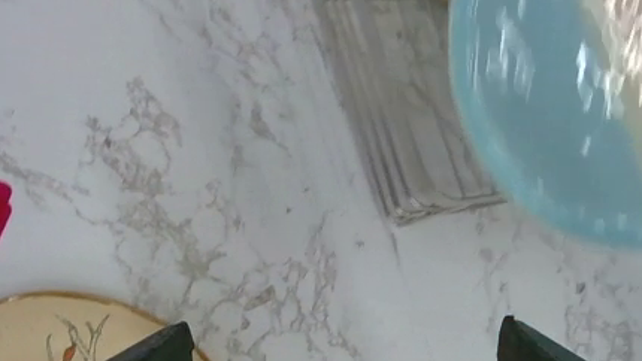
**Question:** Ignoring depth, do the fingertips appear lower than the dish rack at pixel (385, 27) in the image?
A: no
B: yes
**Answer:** B

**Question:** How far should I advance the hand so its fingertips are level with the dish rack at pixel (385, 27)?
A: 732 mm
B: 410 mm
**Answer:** B

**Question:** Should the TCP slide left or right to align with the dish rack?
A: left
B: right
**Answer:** B

